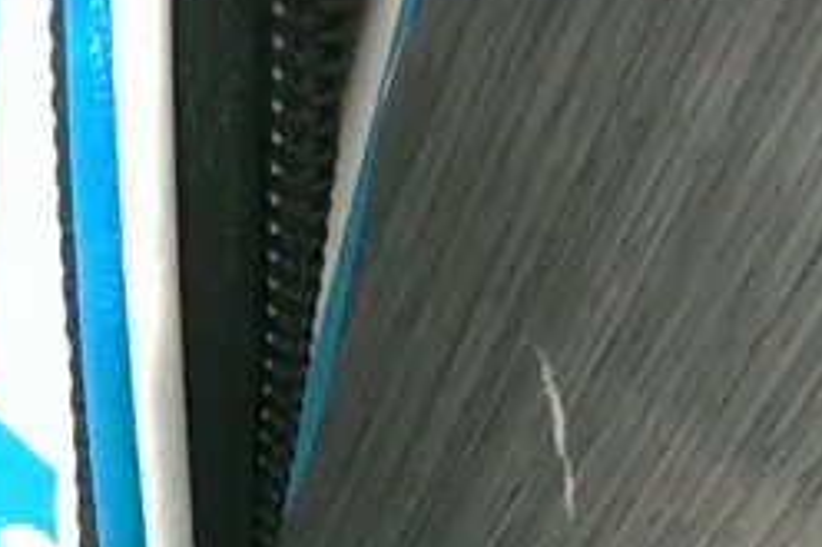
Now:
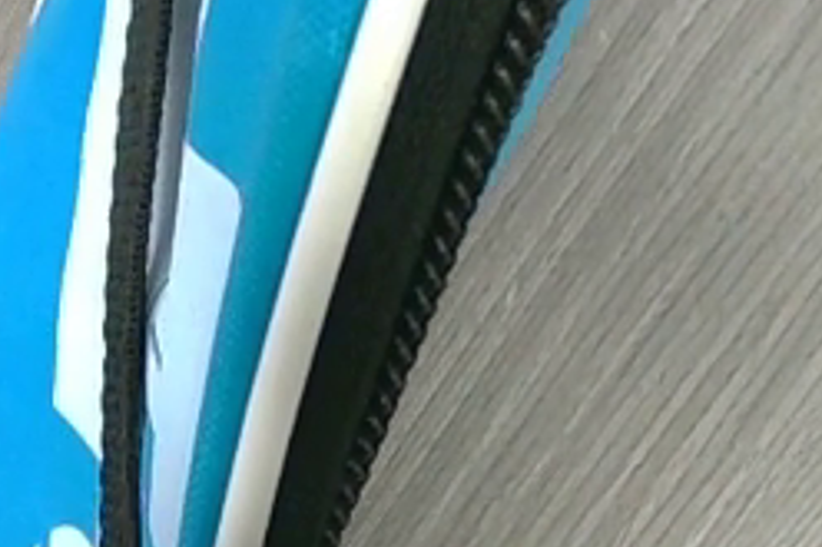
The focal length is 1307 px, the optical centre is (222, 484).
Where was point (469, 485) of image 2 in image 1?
out of view
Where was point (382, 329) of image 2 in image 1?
moved
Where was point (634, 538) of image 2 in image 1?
out of view
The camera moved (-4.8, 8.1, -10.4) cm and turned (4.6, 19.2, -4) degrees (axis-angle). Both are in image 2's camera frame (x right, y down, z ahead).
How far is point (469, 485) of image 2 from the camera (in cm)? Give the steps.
Match in image 1: out of view, so can't triangulate
Depth by eye: about 30.5 cm
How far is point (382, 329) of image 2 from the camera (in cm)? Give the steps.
Match in image 1: it moved, so can't triangulate
Depth by eye: about 8.8 cm
